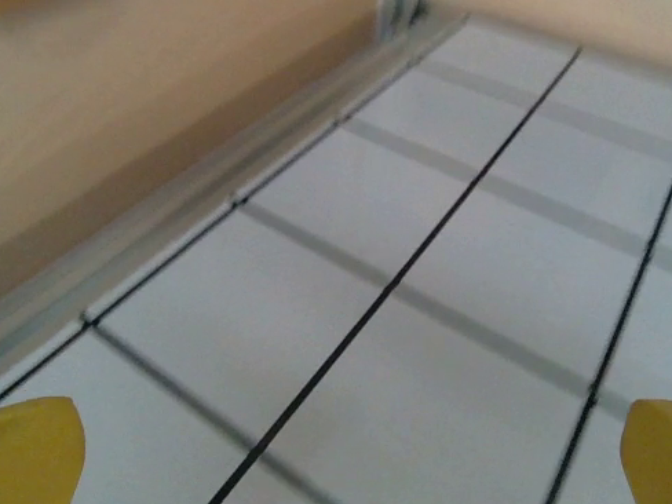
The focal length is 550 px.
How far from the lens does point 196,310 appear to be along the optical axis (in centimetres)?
25.5

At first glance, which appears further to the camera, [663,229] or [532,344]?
[663,229]

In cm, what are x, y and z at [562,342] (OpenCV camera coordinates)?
(10.3, 4.1, 24.6)

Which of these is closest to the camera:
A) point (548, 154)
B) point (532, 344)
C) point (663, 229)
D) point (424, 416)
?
point (424, 416)

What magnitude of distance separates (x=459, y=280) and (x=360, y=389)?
7.8cm

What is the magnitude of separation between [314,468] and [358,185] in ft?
0.539

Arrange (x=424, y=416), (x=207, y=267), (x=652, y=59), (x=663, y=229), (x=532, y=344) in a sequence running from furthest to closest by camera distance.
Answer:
(x=652, y=59)
(x=663, y=229)
(x=207, y=267)
(x=532, y=344)
(x=424, y=416)

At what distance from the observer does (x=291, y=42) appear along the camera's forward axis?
0.418m

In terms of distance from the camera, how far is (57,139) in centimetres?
29.3

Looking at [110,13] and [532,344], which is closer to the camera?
[532,344]

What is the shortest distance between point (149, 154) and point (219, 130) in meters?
0.062

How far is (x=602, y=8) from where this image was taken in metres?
0.435

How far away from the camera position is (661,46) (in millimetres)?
425

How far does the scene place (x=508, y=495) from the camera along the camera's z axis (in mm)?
202

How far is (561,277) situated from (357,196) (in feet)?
0.383

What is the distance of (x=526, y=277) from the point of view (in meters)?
0.272

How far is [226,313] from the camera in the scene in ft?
0.834

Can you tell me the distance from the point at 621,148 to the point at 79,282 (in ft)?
1.088

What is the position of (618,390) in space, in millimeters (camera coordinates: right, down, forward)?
(120, 59, 231)

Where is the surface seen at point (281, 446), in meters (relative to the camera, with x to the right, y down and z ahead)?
(-0.021, 0.075, 0.213)

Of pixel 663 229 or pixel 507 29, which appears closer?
pixel 663 229

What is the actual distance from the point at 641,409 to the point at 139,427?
0.606ft

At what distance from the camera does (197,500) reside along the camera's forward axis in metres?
0.199
